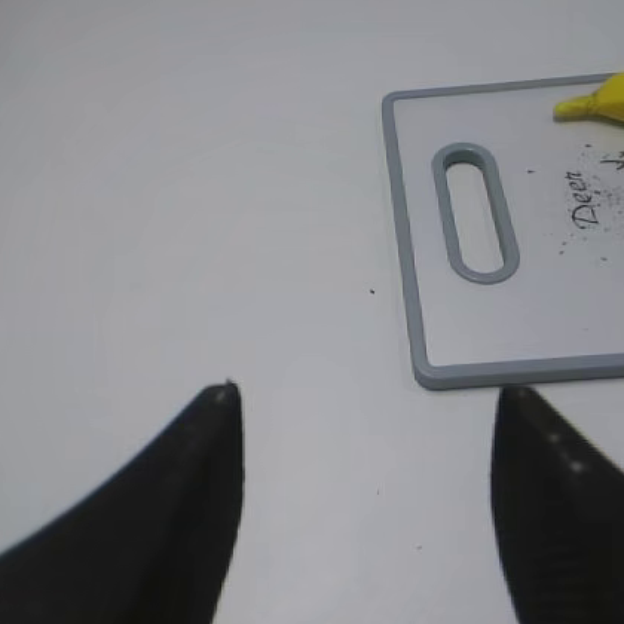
> distance left right from fingers to the cutting board at pixel column 589, row 360?
11.6 centimeters to the right.
> I need the approach-axis distance from the fingertips to the cutting board at pixel column 589, row 360.
Approx. 22.9 centimeters.
